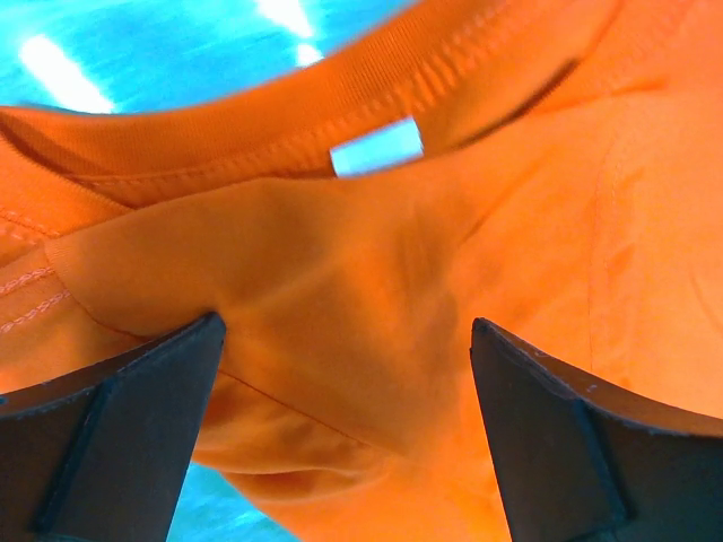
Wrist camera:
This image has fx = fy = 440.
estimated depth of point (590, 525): 7.4 cm
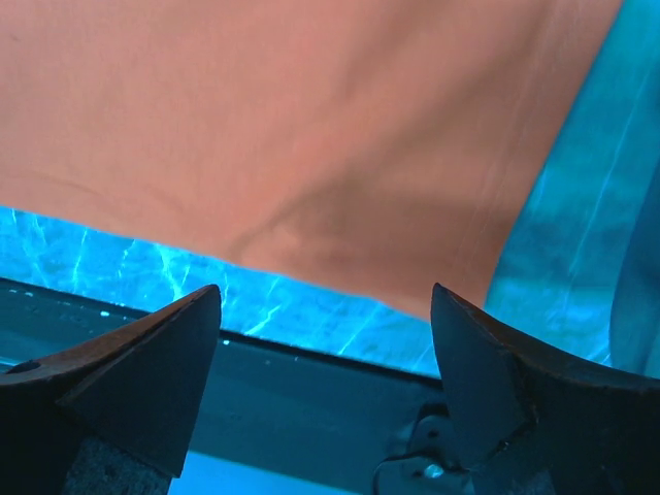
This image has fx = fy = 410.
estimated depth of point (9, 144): 20.2 cm
